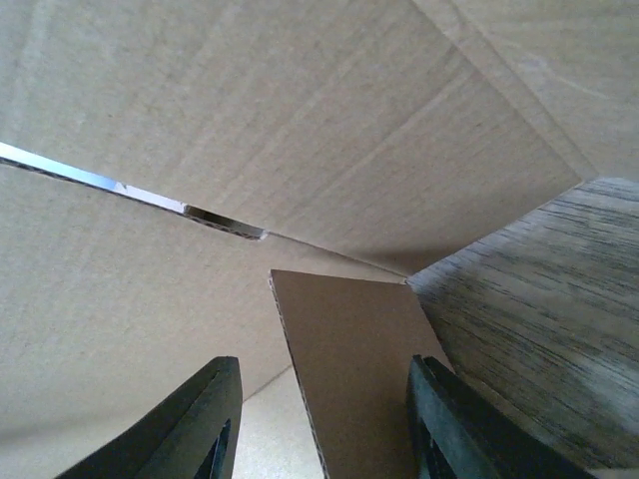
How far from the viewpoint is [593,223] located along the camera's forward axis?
0.337 ft

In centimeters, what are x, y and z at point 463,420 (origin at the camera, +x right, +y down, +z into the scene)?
(2.5, 3.0, 6.5)

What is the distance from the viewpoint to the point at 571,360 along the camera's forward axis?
0.098 metres

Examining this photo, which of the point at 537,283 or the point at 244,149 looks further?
the point at 537,283

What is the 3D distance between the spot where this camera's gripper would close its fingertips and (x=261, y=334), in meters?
0.057

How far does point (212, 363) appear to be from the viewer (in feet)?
0.286

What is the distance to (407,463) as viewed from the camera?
0.284ft

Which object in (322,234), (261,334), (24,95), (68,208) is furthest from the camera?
(261,334)

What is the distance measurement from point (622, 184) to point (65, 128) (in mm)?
127

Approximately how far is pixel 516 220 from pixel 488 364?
0.045 metres

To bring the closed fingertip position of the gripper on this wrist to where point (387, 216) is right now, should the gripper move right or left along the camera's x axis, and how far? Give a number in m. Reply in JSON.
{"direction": "right", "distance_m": 0.018}

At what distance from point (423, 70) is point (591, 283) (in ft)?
0.236

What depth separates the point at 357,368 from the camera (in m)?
0.098

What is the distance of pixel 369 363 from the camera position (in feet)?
0.331

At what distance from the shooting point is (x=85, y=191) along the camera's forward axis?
0.256 feet

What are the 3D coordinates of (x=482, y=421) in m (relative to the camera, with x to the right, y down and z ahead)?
(0.027, 0.030, 0.063)

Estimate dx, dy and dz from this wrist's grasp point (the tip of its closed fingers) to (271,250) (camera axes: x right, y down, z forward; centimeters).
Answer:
(-1.5, -3.1, 1.4)

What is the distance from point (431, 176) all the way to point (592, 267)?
0.161 feet

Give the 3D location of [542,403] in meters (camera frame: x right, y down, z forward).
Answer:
(0.058, 0.043, 0.100)

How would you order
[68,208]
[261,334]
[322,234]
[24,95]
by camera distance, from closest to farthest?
[24,95] < [68,208] < [322,234] < [261,334]

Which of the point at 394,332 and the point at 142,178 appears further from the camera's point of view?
the point at 394,332

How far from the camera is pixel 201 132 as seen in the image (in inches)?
2.84

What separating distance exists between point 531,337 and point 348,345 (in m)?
0.051

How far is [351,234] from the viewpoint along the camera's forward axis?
0.111 meters

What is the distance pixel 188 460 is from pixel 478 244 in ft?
0.336

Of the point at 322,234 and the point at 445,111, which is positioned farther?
the point at 322,234

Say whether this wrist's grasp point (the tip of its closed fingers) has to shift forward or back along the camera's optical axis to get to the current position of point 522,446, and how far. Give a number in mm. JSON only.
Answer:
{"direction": "back", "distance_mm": 39}
